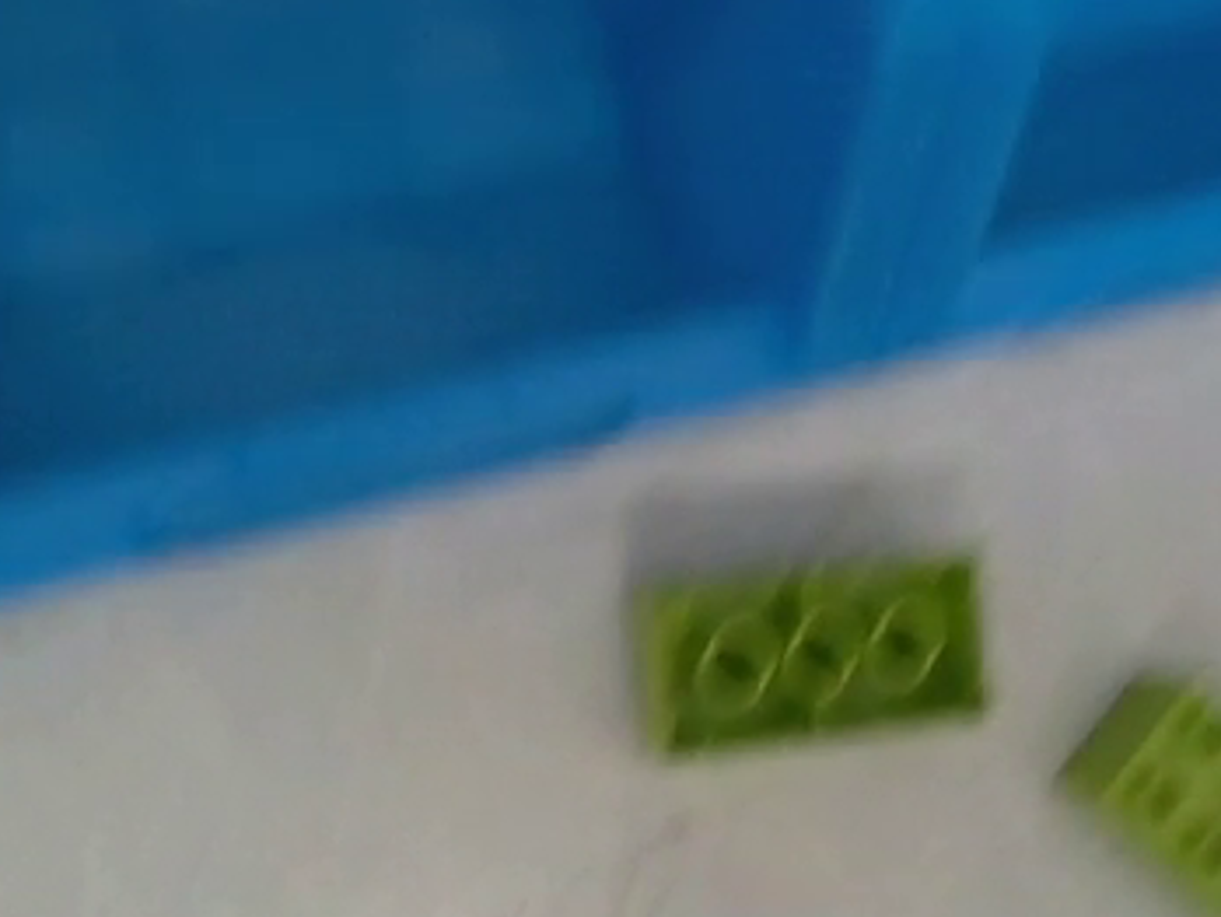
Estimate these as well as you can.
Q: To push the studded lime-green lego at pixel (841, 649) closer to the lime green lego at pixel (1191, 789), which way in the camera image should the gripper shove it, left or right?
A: right
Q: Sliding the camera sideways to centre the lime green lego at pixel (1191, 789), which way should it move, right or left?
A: right
